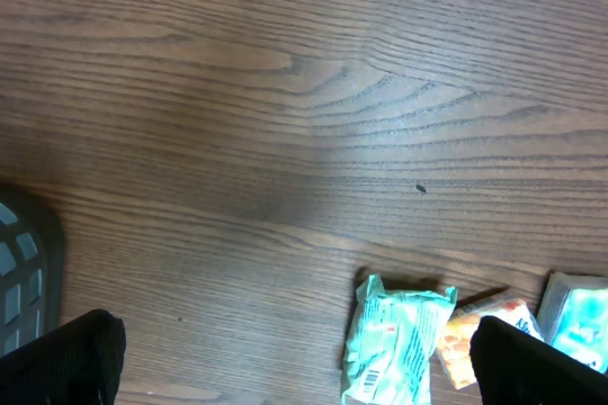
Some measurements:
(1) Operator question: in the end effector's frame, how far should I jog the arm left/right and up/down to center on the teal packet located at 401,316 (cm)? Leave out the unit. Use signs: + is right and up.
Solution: (7.9, -12.1)
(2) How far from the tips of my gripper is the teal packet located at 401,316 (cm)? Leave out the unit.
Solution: 19.7
